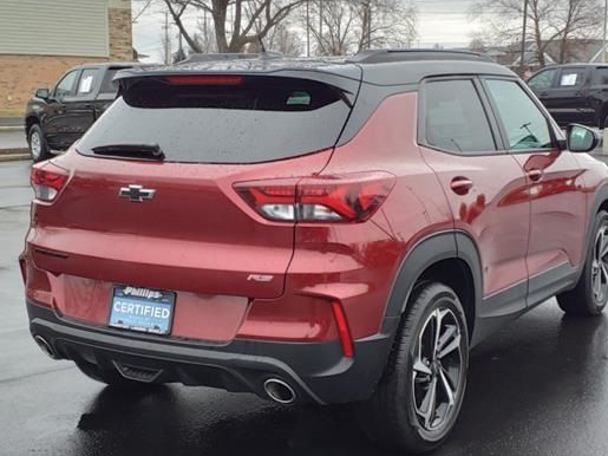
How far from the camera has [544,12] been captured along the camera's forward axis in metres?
74.4

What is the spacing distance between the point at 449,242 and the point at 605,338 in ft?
7.67

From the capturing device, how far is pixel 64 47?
43.1 metres

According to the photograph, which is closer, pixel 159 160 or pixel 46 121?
pixel 159 160

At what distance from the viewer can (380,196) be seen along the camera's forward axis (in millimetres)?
3529

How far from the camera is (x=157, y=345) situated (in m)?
3.54

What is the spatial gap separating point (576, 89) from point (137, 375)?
812 inches

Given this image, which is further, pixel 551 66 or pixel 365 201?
pixel 551 66

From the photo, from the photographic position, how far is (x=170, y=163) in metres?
3.65

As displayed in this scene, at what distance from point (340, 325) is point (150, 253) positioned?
846 millimetres

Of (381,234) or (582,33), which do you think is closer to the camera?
(381,234)

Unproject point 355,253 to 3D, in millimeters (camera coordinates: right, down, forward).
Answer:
(204, 100, 3400)

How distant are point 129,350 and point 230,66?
1.34 m

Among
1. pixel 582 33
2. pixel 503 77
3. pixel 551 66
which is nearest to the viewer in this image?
pixel 503 77

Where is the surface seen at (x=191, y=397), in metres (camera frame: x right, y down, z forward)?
(-0.61, 0.92, 4.72)

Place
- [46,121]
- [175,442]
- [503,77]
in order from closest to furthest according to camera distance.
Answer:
[175,442] < [503,77] < [46,121]

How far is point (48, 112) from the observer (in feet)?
58.8

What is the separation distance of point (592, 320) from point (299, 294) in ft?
11.4

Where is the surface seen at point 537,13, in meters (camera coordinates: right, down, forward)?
(20.00, -18.34, 74.09)

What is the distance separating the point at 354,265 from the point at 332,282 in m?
0.12

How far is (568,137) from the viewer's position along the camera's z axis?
5.58 metres

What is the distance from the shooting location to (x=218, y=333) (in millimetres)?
3441

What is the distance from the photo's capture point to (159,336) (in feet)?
11.6
